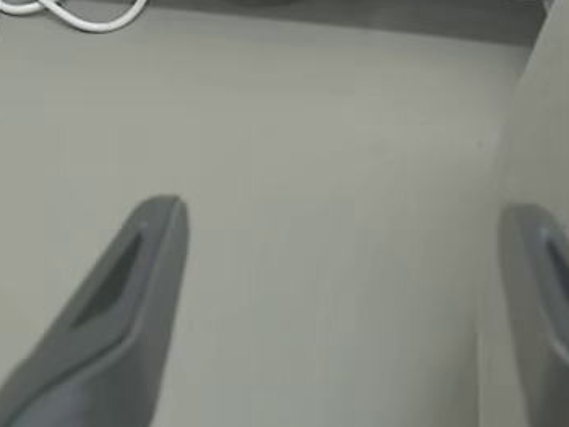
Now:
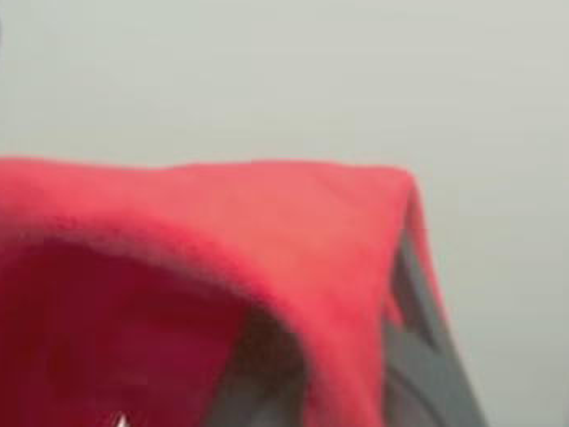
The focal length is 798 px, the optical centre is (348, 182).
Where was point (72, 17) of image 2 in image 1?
out of view
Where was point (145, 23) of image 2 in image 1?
out of view
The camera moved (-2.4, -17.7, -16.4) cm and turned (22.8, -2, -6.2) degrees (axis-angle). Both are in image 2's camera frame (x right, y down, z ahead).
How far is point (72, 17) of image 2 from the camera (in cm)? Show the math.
Same point in image 1: out of view, so can't triangulate
Depth by eye: about 66.6 cm
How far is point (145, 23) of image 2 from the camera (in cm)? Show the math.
Same point in image 1: out of view, so can't triangulate
Depth by eye: about 65.9 cm
